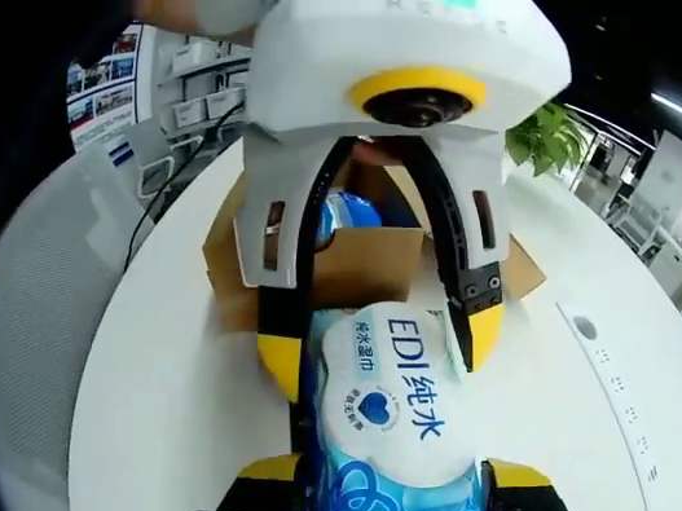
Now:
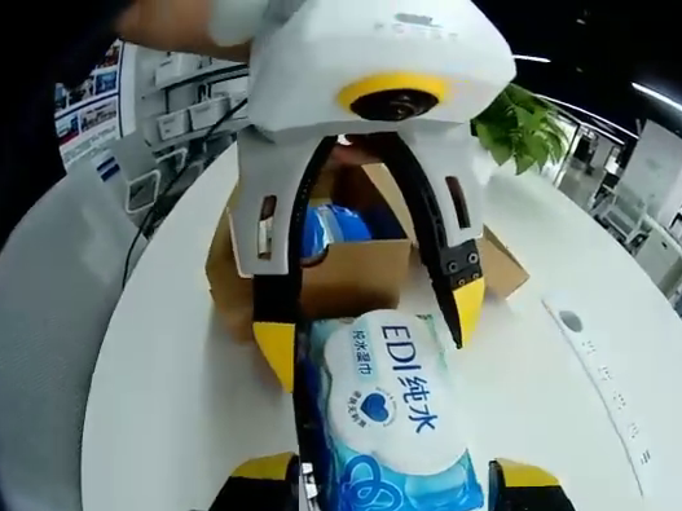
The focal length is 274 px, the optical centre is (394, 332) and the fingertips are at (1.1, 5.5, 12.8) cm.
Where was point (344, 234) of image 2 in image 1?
[354, 220]
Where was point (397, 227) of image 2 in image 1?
[411, 216]
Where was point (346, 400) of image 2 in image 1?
[342, 398]
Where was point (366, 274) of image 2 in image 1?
[375, 262]
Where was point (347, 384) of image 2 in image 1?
[345, 381]
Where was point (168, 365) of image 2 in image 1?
[164, 353]
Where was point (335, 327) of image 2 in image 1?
[337, 318]
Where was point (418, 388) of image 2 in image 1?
[425, 390]
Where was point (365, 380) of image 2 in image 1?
[366, 378]
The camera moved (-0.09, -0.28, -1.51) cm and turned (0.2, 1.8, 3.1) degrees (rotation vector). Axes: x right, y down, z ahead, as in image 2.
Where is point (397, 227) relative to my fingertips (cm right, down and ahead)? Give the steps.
Same point in image 1: (411, 216)
Lens distortion: too large to triangulate
Estimated depth ≈ 21.7 cm
Right of the camera ≈ 0.3 cm
Down from the camera ≈ -8.8 cm
Offset = (right, down, depth) − fingertips = (0.3, -8.8, 21.7) − (1.1, 5.5, 12.8) = (-0.8, -14.3, 8.9) cm
Between the fingers? no
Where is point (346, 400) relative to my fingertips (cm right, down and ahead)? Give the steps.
Same point in image 1: (342, 398)
Lens distortion: small
With the camera's turn undone = (342, 398) rotated by (-0.2, -1.8, -3.1) degrees = (337, 402)
Shift in x = 337 − 346 = -9 px, too small to triangulate
Estimated depth ≈ 13.3 cm
Right of the camera = (x − centre x) × depth / focal length = (346 − 394) × 13.3 / 274 = -2.3 cm
Down from the camera = (y − centre y) × depth / focal length = (400 − 332) × 13.3 / 274 = 3.3 cm
Offset = (right, down, depth) − fingertips = (-2.3, 3.3, 13.3) − (1.1, 5.5, 12.8) = (-3.4, -2.2, 0.5) cm
Between the fingers? no
